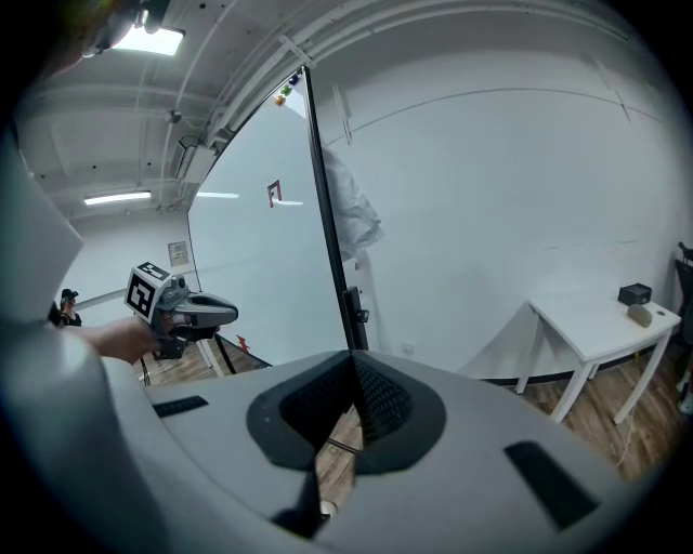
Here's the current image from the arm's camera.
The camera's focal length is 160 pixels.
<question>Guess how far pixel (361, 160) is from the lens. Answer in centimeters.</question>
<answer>109.5</answer>
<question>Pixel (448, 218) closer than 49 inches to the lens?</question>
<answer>Yep.</answer>
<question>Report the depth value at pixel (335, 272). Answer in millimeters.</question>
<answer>316</answer>
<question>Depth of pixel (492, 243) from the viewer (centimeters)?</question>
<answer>81.1</answer>
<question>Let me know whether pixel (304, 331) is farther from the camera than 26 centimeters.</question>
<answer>Yep.</answer>
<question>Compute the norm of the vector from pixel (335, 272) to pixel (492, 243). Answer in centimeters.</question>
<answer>104.6</answer>
